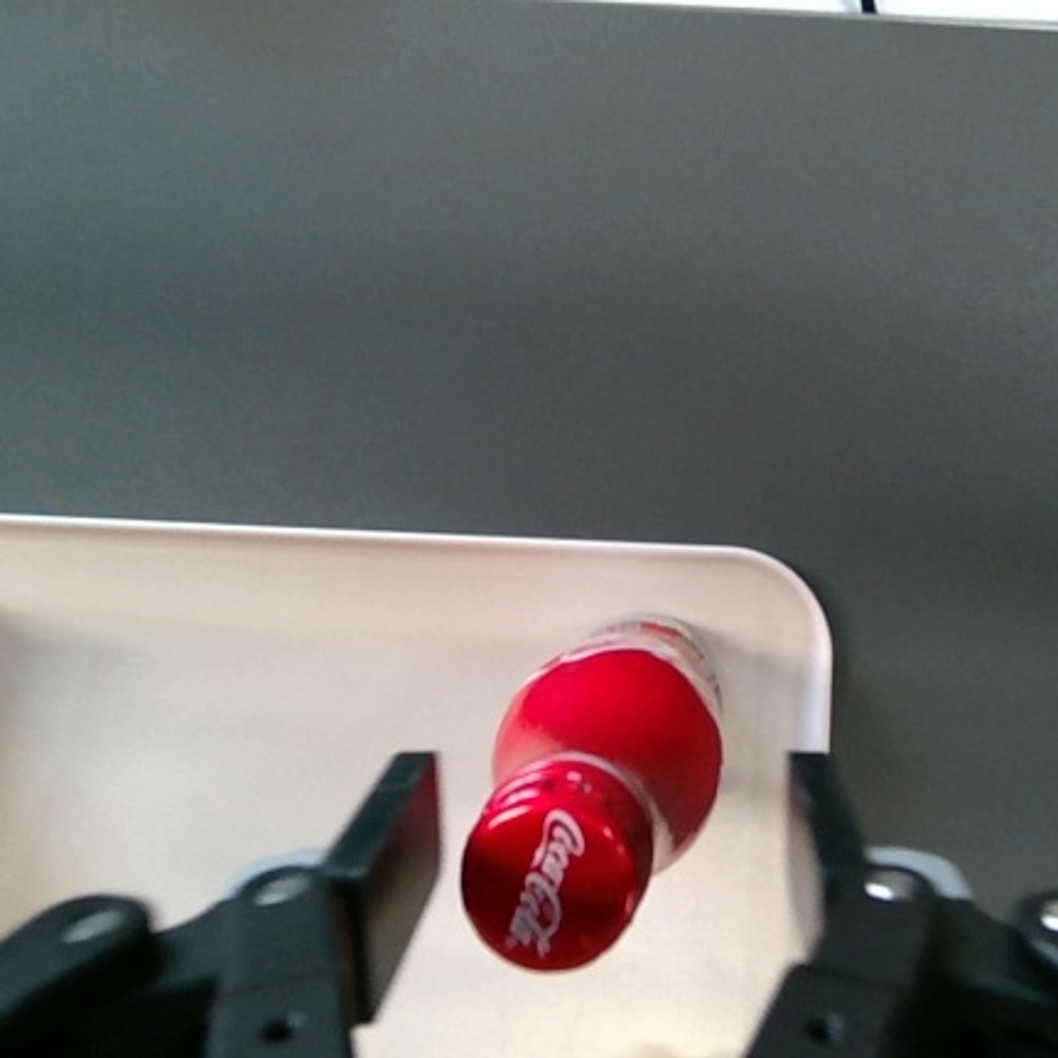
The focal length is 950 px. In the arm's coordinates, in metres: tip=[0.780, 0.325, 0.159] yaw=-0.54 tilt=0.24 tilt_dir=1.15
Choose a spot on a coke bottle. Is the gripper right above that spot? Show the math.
Coke bottle: at (595, 791)
Where the gripper would land: (600, 794)
Gap right in the picture ~ 0.001 m
Gap up in the picture ~ 0.004 m
Picture right, in the arm's axes = (cos(yaw), sin(yaw)) = (cos(-0.54), sin(-0.54)) = (0.858, -0.514)
Picture up, in the arm's axes = (-sin(yaw), cos(yaw)) = (0.514, 0.858)
Move = gap right * picture right + gap up * picture up = 0.001 * (0.858, -0.514) + 0.004 * (0.514, 0.858) = (0.003, 0.003) m
New position = tip + move = (0.780, 0.325) + (0.003, 0.003) = (0.783, 0.328) m
Distance to move = sqrt(0.003**2 + 0.003**2) = 0.004 m
Lined up (within 0.02 m)? 0.004 < 0.02, so yes
